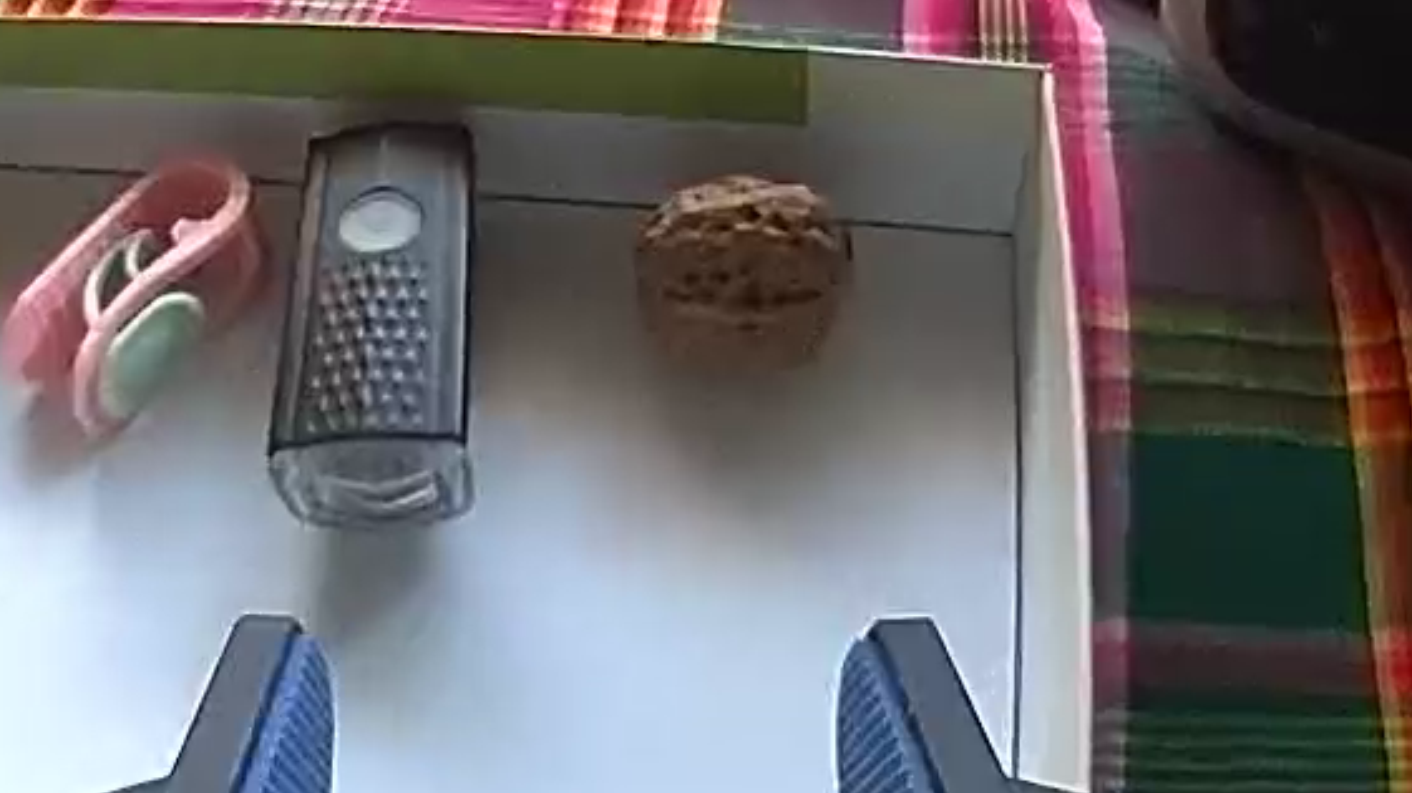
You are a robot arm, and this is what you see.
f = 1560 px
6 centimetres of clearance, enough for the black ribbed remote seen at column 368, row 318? Yes
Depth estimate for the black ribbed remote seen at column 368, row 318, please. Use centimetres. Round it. About 21 centimetres
